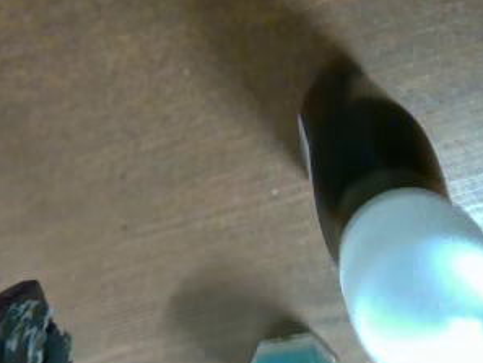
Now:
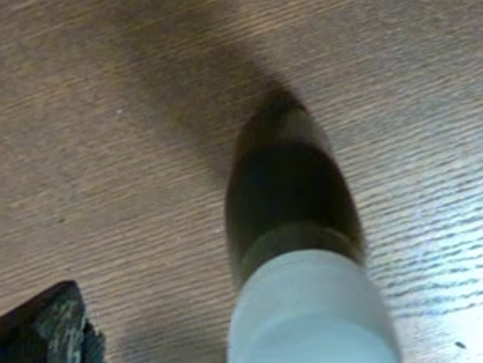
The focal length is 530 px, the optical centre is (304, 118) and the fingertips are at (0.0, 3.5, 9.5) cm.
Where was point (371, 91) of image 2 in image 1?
[430, 62]
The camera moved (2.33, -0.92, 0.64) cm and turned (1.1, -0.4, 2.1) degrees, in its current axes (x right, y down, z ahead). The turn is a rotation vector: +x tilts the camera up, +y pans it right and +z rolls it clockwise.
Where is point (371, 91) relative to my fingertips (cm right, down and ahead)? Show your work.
In image 1: (430, 62)
Lens distortion: small
Without the rotation = (430, 62) rotated by (-1.1, 0.4, -2.1) degrees = (432, 68)
Parallax in x = 432 - 371 = 61 px
Pixels from centre = 432 - 304 = 128 px
Depth = (focal length * move right - pixels from centre * move ahead) / parallax = (530 * 2.33 - 128 * 0.64) / 61 = (1234.9 - 81.92) / 61 = 1152.98 / 61 = 18.9 cm
Right of the camera = (x - centre x) * depth / focal length = (371 - 304) * 18.9 / 530 = 2.4 cm
Down from the camera = (y - centre y) * depth / focal length = (91 - 118) * 18.9 / 530 = -1.0 cm
From the fingertips = (right, down, depth) - fingertips = (2.4, -1.0, 18.9) - (0.0, 3.5, 9.5) = (2.4, -4.5, 9.4) cm
Between the fingers? no
